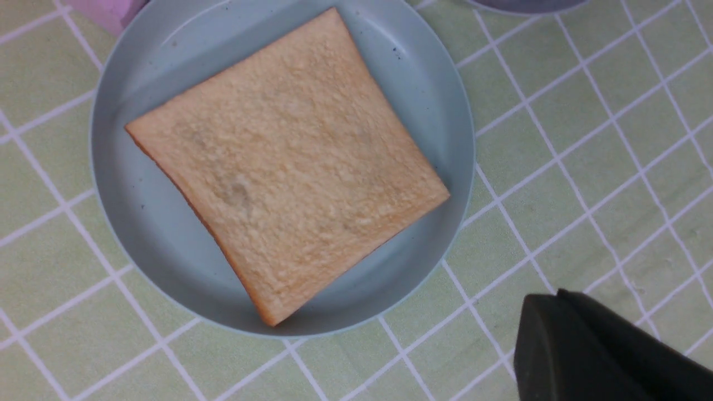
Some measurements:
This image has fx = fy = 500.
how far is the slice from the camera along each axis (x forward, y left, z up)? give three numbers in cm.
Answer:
(24.4, 3.8, 3.0)
